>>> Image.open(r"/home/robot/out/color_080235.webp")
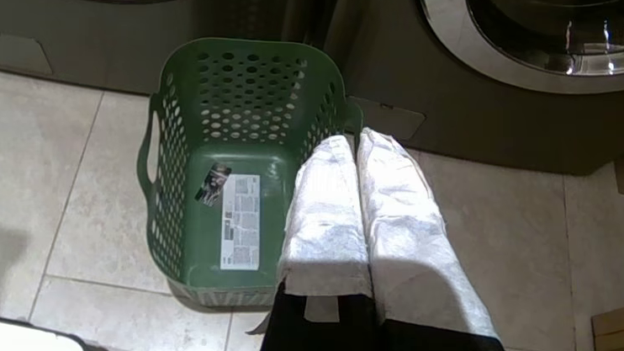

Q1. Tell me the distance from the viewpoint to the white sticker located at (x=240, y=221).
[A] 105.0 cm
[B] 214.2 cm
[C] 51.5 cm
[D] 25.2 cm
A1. A

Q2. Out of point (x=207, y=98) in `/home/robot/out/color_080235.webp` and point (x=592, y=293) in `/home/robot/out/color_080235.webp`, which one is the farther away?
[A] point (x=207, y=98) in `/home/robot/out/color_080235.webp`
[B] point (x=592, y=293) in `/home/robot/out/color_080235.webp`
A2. B

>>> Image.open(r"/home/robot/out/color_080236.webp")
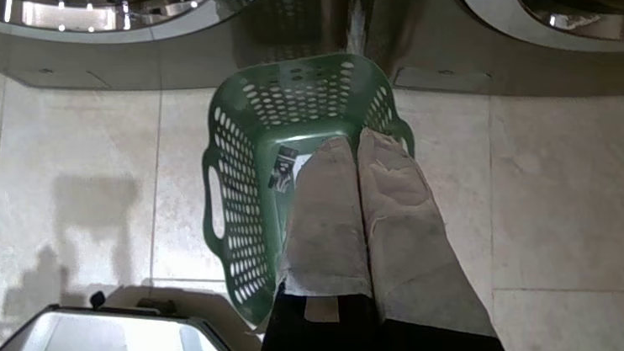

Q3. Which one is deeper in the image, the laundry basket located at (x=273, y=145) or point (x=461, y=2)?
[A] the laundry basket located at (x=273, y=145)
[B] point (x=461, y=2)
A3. A

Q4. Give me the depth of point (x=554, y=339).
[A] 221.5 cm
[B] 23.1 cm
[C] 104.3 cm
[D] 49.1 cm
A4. C

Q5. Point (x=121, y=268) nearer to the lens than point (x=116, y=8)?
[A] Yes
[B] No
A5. B

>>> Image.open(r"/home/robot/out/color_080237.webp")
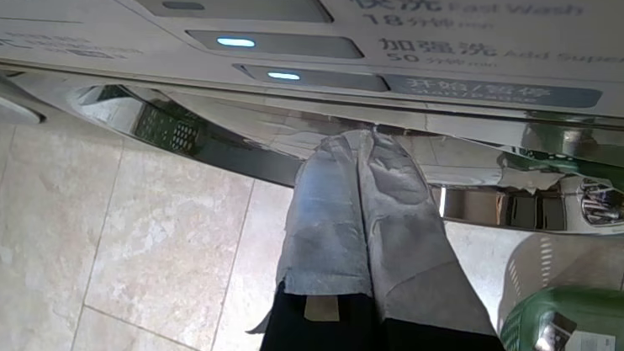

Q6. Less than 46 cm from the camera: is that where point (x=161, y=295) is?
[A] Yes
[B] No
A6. B

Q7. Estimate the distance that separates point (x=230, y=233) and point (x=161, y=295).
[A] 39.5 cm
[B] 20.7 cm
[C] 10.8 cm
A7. B

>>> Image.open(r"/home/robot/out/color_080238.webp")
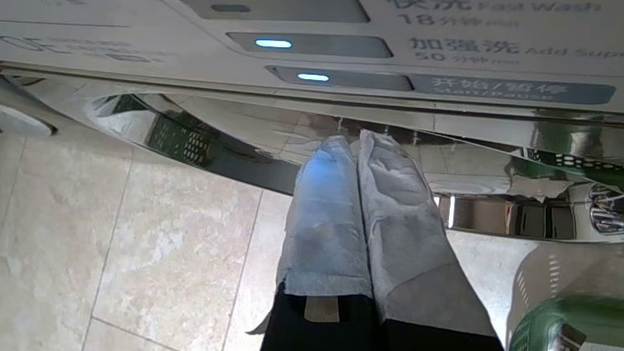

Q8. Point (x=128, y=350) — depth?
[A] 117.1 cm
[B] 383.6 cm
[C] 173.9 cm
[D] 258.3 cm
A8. A

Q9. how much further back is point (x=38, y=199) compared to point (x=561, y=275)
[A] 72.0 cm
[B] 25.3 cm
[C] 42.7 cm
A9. C

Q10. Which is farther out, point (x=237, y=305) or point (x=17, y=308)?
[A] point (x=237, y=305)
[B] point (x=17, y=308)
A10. B

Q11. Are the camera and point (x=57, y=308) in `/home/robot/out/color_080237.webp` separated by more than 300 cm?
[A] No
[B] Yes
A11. A

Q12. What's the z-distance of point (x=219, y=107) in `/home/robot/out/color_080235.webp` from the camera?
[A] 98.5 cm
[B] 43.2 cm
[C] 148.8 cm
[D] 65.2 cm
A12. A

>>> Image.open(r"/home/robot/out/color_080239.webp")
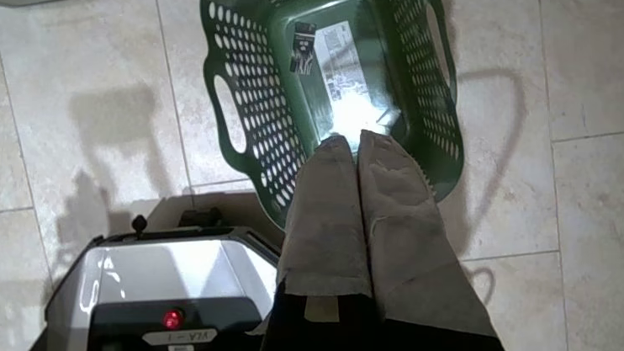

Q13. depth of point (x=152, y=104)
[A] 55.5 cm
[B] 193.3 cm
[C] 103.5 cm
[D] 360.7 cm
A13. C

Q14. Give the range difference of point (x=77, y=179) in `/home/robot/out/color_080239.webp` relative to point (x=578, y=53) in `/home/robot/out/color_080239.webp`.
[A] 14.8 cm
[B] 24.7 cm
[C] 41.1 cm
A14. A

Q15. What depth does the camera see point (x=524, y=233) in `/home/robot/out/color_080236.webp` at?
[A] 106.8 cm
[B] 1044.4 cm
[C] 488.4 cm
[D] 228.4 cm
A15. A

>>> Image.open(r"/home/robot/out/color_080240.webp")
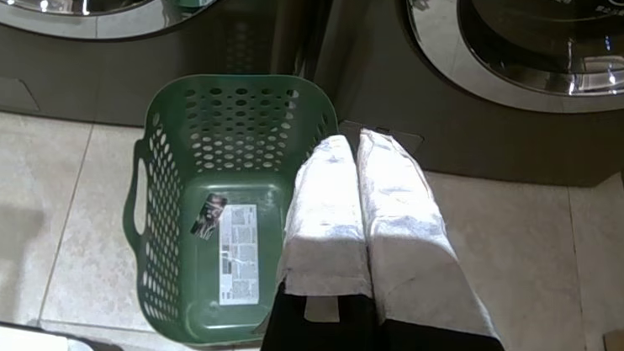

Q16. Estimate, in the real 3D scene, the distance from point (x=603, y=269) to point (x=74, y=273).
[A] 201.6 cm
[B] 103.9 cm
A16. B

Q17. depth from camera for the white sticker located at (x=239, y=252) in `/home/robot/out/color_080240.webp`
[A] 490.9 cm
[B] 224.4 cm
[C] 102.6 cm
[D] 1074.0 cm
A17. C

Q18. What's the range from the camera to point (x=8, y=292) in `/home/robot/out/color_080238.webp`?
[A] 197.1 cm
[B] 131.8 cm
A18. B

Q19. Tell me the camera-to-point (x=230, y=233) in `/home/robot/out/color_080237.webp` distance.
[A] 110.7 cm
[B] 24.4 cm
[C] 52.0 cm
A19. A

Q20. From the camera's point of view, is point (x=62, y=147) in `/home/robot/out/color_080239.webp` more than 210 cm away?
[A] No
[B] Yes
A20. A

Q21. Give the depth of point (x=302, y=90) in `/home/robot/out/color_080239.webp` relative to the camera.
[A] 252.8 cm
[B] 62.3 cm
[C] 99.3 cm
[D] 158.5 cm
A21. C

